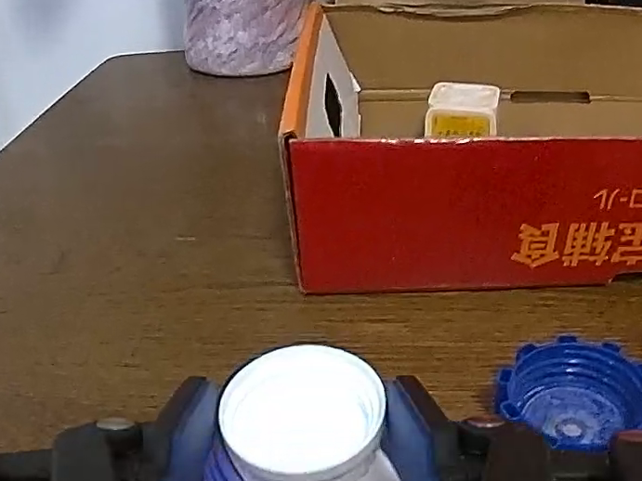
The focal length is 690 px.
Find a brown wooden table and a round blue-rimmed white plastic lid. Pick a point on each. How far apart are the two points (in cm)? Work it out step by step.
Brown wooden table: pixel (85, 253), depth ≈ 33.9 cm
Round blue-rimmed white plastic lid: pixel (307, 476), depth ≈ 13.2 cm
Difference across the image ≈ 11.7 cm
Depth difference = 33.9 − 13.2 = 20.7 cm
Distance = √(difference across the image² + depth difference²) = √(11.7² + 20.7²) = 23.8 cm
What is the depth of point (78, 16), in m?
0.672
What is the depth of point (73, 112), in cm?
52.2
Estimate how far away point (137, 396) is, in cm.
24.8
